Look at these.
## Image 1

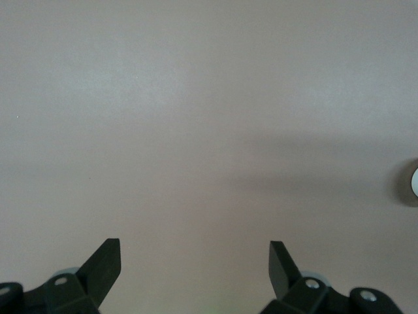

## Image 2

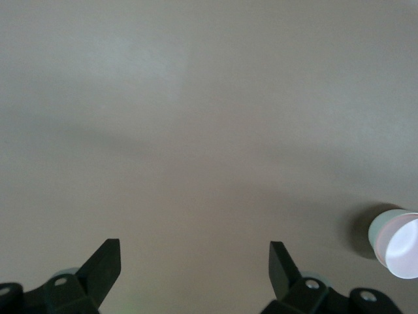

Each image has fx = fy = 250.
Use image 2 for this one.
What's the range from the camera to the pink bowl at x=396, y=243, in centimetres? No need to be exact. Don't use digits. forty-five centimetres
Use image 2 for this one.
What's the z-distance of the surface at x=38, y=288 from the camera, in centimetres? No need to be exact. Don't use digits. eleven centimetres
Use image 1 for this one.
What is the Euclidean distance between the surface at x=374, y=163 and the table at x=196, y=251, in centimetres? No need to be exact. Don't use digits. forty-seven centimetres
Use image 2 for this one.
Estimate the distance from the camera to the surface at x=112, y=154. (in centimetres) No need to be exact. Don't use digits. fifty-one centimetres
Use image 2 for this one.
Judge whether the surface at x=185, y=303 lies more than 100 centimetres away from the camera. no
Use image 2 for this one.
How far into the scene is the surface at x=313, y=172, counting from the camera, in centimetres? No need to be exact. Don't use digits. forty-eight centimetres
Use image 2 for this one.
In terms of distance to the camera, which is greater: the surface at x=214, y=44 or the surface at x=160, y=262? the surface at x=160, y=262
